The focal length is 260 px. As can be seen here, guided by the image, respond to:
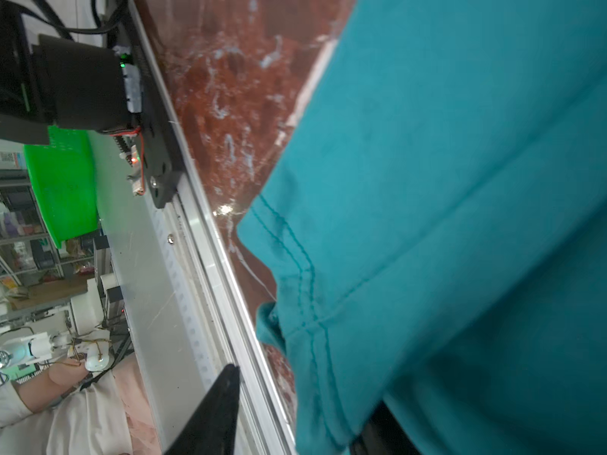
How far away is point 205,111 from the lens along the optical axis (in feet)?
0.526

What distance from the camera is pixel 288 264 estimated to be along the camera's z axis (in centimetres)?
11.1

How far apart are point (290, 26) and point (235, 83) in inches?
1.75

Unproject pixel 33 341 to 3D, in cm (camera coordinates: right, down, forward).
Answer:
(-49.8, 19.6, 44.1)

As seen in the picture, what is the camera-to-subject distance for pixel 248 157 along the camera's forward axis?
0.448 ft

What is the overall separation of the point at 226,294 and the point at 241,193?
0.242ft

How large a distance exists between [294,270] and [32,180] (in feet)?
2.053

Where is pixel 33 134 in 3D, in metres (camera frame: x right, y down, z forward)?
(-0.204, -0.066, 0.181)

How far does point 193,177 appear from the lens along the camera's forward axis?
18.7 cm

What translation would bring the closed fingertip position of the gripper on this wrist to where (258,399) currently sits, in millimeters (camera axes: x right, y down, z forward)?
(-25, 59, 78)

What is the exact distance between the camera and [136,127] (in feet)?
0.724

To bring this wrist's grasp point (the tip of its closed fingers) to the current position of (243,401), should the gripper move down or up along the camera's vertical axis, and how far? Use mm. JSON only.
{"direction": "down", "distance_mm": 70}

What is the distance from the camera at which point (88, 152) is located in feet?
1.687

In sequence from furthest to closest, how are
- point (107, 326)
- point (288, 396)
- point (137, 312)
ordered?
point (107, 326)
point (137, 312)
point (288, 396)

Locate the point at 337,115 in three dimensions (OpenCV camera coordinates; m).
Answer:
(0.011, -0.036, 0.090)

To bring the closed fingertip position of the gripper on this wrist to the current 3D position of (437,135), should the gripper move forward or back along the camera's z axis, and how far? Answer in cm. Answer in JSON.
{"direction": "back", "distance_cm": 2.8}

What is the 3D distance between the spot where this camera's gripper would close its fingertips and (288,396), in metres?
0.066

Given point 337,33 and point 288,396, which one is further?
point 288,396

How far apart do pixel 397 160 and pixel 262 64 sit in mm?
82

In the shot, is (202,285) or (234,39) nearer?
(234,39)

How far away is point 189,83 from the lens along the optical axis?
6.68 inches

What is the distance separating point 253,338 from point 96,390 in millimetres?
873

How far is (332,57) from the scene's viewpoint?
3.48 inches

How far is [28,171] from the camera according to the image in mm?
445

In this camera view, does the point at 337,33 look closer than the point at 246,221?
Yes

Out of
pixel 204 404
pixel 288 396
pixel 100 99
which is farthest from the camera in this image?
pixel 100 99

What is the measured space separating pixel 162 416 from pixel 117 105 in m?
0.468
